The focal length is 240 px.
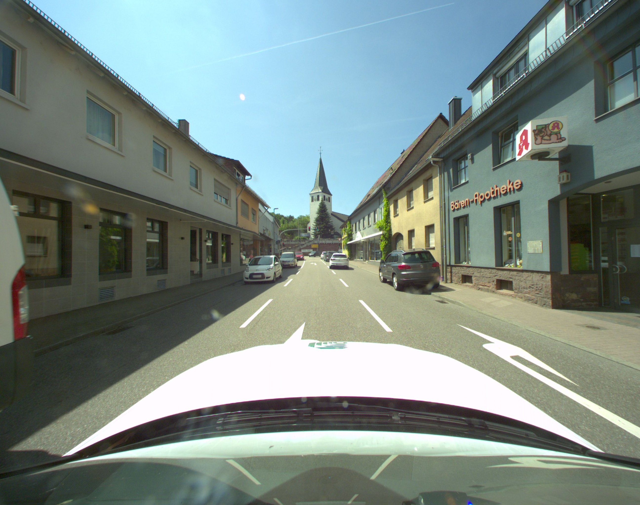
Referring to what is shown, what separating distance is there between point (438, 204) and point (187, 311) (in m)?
11.7

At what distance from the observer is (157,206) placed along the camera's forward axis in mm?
7880

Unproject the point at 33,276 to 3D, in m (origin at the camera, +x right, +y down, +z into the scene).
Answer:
(-2.43, 0.21, 2.00)

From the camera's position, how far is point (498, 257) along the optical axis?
838 centimetres

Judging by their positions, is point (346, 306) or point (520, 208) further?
point (520, 208)

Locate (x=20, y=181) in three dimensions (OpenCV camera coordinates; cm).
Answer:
(-254, -58, 200)

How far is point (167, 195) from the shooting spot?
10.2 metres

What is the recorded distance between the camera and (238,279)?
14.1m

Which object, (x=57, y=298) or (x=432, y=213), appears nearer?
(x=57, y=298)

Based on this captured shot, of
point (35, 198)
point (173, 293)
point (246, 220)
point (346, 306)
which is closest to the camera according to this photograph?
point (35, 198)

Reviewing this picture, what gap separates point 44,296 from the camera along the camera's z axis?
2.07 m

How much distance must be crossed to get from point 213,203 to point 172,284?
585cm

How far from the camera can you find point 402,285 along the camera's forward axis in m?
9.95

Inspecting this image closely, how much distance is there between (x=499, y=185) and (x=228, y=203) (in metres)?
15.5

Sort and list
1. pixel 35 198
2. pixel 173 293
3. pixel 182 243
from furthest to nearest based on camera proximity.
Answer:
pixel 182 243, pixel 173 293, pixel 35 198

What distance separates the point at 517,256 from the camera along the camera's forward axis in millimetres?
8242

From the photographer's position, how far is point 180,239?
1095 centimetres

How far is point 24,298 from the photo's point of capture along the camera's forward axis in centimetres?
192

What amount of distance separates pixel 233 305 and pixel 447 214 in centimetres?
1004

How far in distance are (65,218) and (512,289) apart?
34.5 ft

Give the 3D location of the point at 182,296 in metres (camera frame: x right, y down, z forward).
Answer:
(-5.15, 1.61, 8.69)

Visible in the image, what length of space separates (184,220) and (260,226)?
15437 millimetres

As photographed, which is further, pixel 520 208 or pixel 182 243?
pixel 182 243
